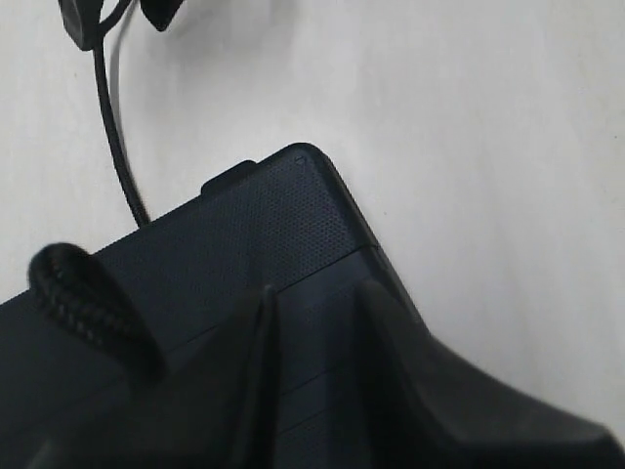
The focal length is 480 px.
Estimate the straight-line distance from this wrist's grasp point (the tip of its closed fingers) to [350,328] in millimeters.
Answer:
87

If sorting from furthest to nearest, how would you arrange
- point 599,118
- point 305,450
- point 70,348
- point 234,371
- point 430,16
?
point 430,16 → point 599,118 → point 70,348 → point 305,450 → point 234,371

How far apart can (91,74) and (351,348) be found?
10.45 inches

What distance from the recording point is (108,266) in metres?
0.23

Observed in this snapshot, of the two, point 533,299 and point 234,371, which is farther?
point 533,299

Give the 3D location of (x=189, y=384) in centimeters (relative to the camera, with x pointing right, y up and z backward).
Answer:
(-1.8, -2.6, -7.2)

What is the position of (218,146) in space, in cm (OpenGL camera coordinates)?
(-5.8, 4.2, -30.3)

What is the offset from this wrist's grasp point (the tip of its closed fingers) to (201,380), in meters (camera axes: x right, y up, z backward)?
(-0.018, 0.006, 0.046)

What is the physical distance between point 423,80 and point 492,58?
0.135 ft

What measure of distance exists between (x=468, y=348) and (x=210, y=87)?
22.1cm

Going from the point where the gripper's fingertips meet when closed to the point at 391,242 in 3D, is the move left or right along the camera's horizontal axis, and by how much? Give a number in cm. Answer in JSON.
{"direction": "right", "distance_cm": 4.3}

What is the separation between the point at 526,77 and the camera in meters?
0.28

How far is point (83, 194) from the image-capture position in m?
0.31

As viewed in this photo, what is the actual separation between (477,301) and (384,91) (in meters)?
0.13

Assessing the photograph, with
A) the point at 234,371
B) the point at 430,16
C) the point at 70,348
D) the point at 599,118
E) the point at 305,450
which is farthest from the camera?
the point at 430,16

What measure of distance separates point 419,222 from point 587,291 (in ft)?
0.29

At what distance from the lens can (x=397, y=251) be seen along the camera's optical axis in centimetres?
26.2

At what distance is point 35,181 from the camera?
32.2 centimetres

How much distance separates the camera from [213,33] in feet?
1.07

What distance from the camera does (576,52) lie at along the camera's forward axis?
0.27 meters

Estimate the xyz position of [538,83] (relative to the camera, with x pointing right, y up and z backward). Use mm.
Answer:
(128, 73, -273)

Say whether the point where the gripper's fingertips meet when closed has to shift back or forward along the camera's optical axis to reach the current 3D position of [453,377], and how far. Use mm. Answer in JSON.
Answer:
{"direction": "back", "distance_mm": 48}

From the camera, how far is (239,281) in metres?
0.22

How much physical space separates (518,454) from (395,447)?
29 mm

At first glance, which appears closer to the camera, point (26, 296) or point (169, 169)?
point (26, 296)

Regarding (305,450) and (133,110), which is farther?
(133,110)

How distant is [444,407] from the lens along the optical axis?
0.06m
